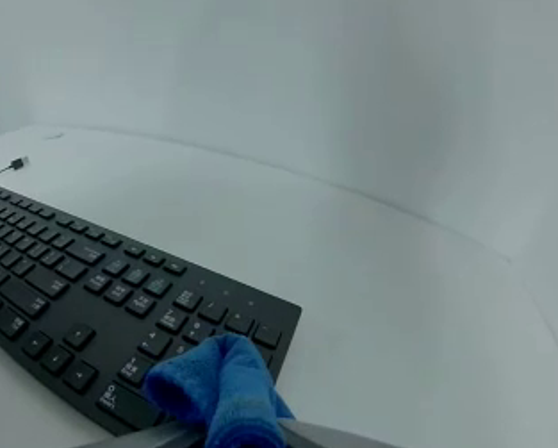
**Need depth of the cloth @ <232, 443> from the camera.**
It's roughly 6.1 cm from the lens.

**Depth comparison between pixel <494, 293> and pixel <277, 359>: which is farther?**
pixel <494, 293>

**Where along the depth axis is pixel <79, 190>, counting from the camera?**
I'd estimate 30.4 cm.

**Could you check if pixel <188, 136> is closer to the camera than 41 cm?**
No.

**From this vantage point, how far off is pixel <286, 125>?**
It's roughly 46.5 cm from the lens.

**Depth check: is pixel <196, 115> in front of pixel <344, 104> from the camera's point of view?**
No.

**how far is pixel <494, 293> from pixel <79, 190> in real life**
Approximately 57.4 cm.

